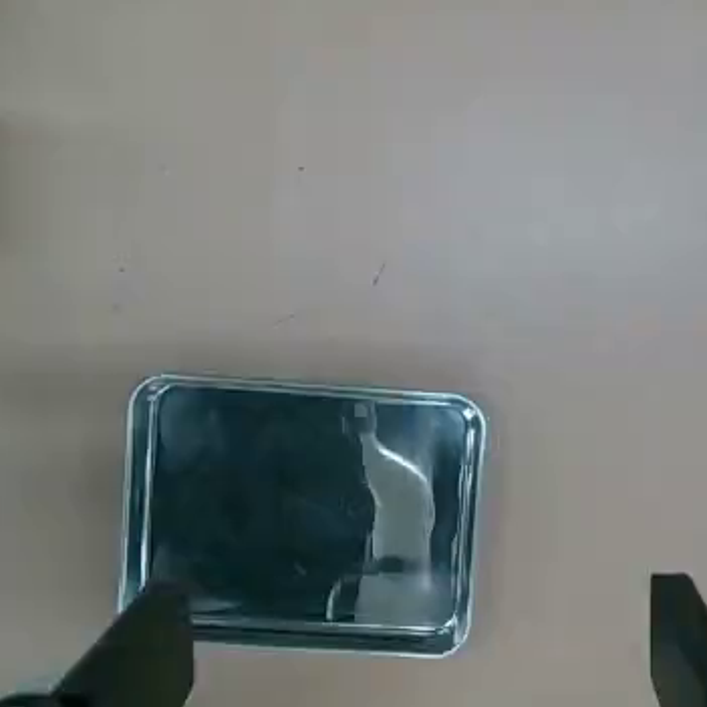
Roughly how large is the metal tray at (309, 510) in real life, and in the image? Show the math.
Physical size ~ 26.2 cm
Opposite edges: (126, 503), (473, 528)
Size in the image = sqrt((473 - 126)**2 + (528 - 503)**2) = 348 px
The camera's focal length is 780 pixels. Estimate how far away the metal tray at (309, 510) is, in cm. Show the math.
Depth = focal length * physical size / size in the image = 780 * 26.2 / 348 = 58.7 cm
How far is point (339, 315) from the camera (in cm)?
59.4
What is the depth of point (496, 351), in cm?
60.0
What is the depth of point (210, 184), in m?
0.584
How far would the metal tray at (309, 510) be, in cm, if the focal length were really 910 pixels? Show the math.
Depth = focal length * physical size / size in the image = 910 * 26.2 / 348 = 68.5 cm
